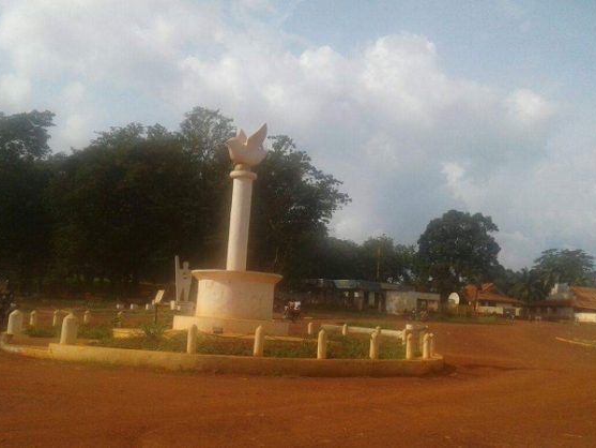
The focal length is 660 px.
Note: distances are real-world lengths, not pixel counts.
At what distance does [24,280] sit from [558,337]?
1581 inches

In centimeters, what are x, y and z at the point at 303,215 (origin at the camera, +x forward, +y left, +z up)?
(4703, -38, 57)

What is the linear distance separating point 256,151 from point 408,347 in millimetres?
6991

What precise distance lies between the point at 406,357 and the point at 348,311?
3906 cm

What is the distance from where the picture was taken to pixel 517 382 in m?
14.1

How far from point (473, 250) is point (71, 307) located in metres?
48.6

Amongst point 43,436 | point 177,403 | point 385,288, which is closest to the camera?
point 43,436

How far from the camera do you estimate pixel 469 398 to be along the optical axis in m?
11.2

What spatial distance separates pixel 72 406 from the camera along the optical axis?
8.39 meters

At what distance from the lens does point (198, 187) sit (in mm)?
46046

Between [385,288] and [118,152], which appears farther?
[385,288]

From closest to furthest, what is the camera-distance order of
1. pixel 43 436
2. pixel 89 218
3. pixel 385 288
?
pixel 43 436, pixel 89 218, pixel 385 288

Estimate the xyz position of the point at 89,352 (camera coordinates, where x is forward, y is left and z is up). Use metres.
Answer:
(13.01, 4.11, -2.52)

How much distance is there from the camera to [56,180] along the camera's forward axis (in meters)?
48.7

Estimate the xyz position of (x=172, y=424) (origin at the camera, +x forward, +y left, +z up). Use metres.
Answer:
(7.59, 1.44, -2.30)

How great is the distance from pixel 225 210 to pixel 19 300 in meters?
14.1

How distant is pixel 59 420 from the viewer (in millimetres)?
7525

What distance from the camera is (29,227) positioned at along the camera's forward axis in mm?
50325

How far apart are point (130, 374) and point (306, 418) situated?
4.58 meters

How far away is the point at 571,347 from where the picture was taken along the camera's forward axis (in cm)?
2937

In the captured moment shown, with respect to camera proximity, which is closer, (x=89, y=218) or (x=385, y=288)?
(x=89, y=218)

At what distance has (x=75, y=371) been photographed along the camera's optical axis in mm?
11865

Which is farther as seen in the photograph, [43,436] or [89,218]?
[89,218]
